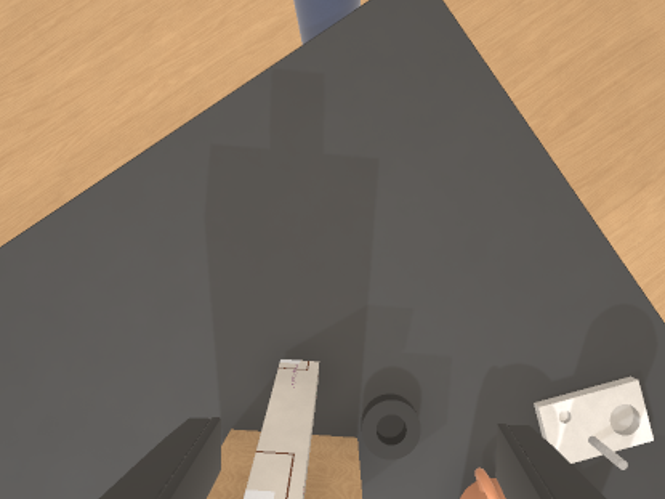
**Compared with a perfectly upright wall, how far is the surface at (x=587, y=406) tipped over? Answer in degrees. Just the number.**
90

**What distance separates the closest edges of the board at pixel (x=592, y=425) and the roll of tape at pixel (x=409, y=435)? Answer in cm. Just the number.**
12.9

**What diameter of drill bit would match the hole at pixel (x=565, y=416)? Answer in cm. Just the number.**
1.4

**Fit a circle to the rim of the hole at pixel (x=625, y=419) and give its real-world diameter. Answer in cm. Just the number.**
3.3

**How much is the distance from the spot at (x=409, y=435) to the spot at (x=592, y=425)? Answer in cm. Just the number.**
19.7

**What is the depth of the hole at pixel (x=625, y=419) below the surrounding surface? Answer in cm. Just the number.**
1.2

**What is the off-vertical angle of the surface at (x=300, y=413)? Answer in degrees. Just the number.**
18

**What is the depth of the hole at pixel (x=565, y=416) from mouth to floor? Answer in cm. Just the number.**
0.6

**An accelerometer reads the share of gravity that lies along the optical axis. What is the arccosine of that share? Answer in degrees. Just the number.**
2

